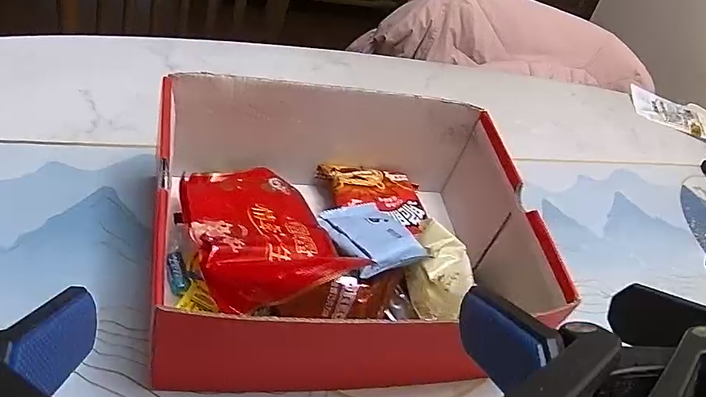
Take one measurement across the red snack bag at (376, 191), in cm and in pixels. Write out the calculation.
Actual size ~ 9.9 cm
Edge pixels: (317, 172), (422, 207)
Size in pixels = sqrt((422 - 317)**2 + (207 - 172)**2) = 111 px
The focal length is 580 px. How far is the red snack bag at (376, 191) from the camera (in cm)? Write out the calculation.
Depth = focal length * actual size / size in pixels = 580 * 9.9 / 111 = 51.7 cm
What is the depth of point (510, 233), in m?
0.443
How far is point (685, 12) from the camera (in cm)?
103.9
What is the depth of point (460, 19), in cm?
95.0
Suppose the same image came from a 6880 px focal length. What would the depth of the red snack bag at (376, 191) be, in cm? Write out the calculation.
Depth = focal length * actual size / size in pixels = 6880 * 9.9 / 111 = 613.6 cm
